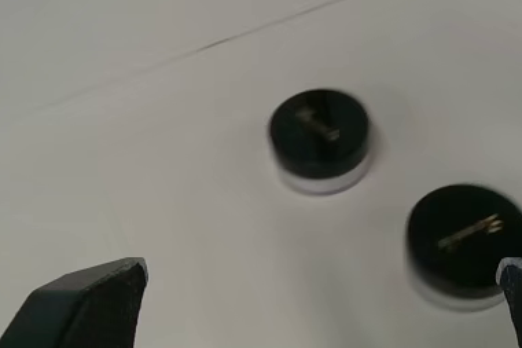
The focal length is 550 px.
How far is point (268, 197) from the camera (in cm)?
28.6
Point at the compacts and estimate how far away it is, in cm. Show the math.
Pixel: (318, 136)
Edge pixels: (320, 90), (320, 194)
Size in pixels = 194 - 90 = 104 px
Real size ~ 5.6 cm
Depth = focal length * real size / size in pixels = 550 * 5.6 / 104 = 29.6 cm
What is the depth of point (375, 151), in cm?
29.2
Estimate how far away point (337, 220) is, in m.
0.27
